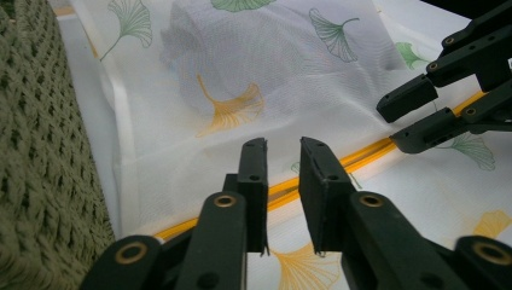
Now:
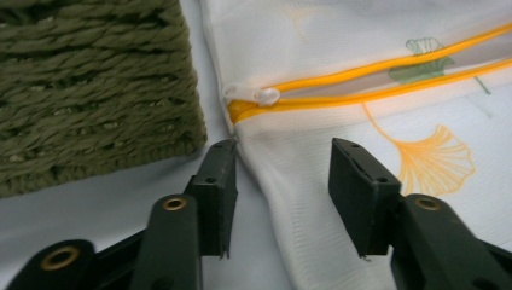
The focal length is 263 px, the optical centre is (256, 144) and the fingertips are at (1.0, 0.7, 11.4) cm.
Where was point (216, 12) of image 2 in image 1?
[130, 157]
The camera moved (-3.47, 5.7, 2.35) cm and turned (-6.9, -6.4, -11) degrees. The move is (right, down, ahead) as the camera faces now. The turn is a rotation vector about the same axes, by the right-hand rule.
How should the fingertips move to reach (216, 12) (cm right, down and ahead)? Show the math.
In image 1: (130, 157)
Lens distortion: small
Corrected for the turn = (130, 157) rotated by (6.9, 6.4, 11) degrees = (166, 105)
Disparity in y = 105 - 12 = 93 px
Pixels from centre = 105 - 144 = -39 px
Depth = (focal length * move down - pixels from centre * move ahead) / disparity = (263 * 5.7 - (-39) * 2.35) / 93 = (1499.1 - (-91.65)) / 93 = 1590.75 / 93 = 17.1 cm
Right of the camera = (x - centre x) * depth / focal length = (216 - 256) * 17.1 / 263 = -2.6 cm
Down from the camera = (y - centre y) * depth / focal length = (12 - 144) * 17.1 / 263 = -8.6 cm
From the fingertips = (right, down, depth) - fingertips = (-2.6, -8.6, 17.1) - (1.0, 0.7, 11.4) = (-3.6, -9.3, 5.7) cm
Would the fingertips close on that exact spot? no
